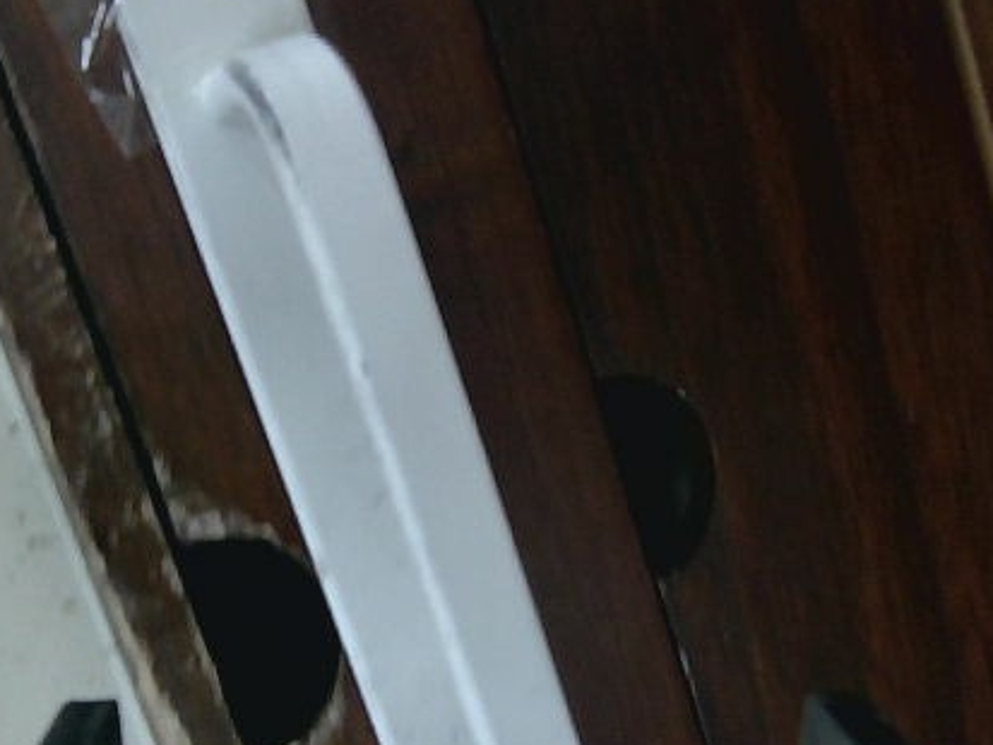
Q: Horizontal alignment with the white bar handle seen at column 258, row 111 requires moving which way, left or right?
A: Left.
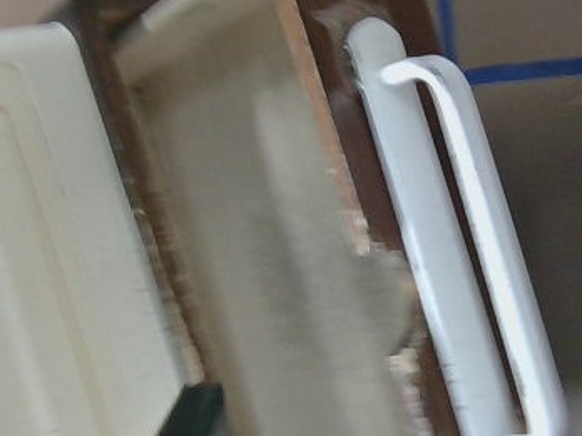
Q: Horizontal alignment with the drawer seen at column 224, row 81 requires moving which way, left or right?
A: Left.
